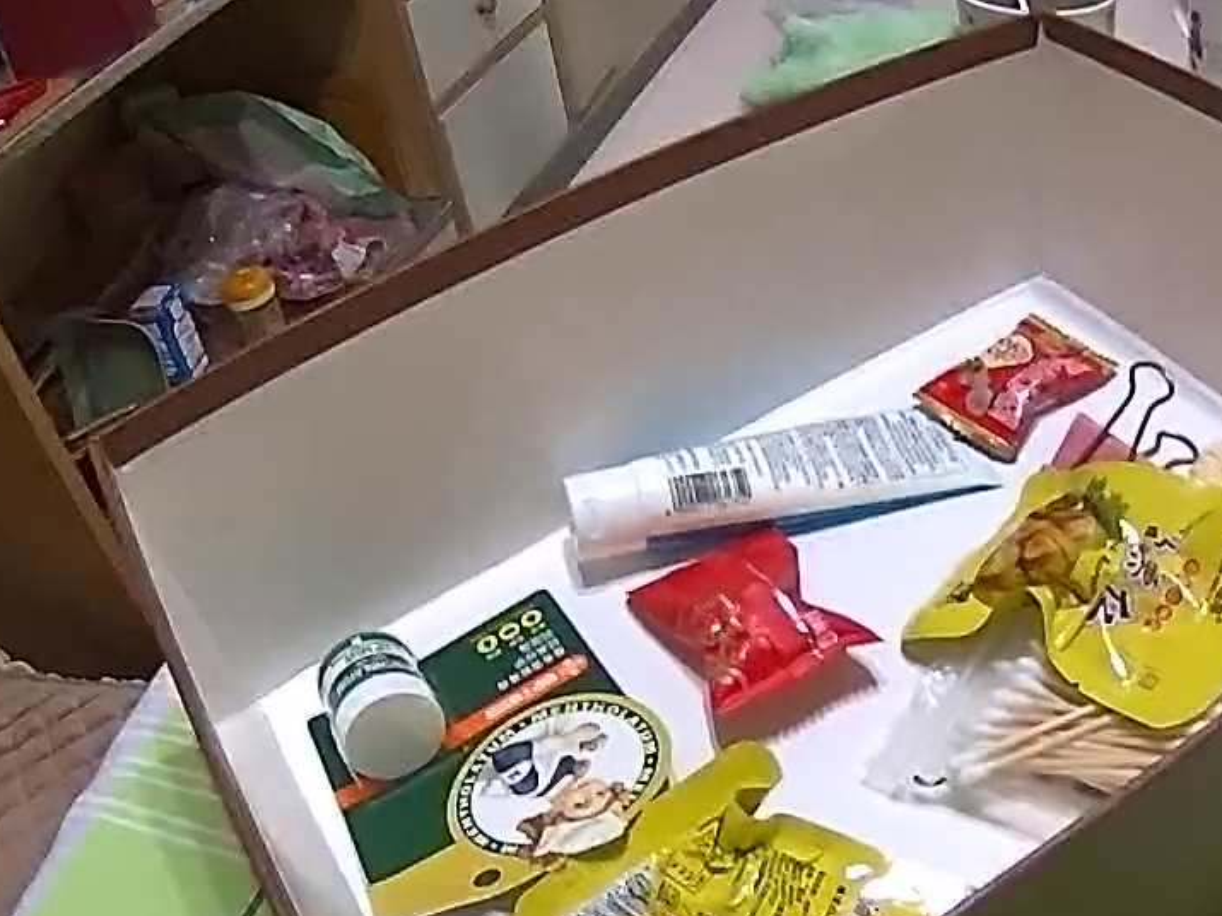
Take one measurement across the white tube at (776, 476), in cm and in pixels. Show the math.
True size ≈ 13.2 cm
Edge pixels: (569, 512), (960, 445)
Size in the image = √((960 − 569)² + (512 − 445)²) = 397 px
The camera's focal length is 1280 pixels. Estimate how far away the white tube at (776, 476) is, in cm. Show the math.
Distance from the camera = focal length × true size / size in the image = 1280 × 13.2 / 397 = 42.6 cm
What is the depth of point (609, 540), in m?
0.396
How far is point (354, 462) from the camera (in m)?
0.361
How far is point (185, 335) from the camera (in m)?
1.051
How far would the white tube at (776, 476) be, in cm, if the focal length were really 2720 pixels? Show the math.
Distance from the camera = focal length × true size / size in the image = 2720 × 13.2 / 397 = 90.4 cm
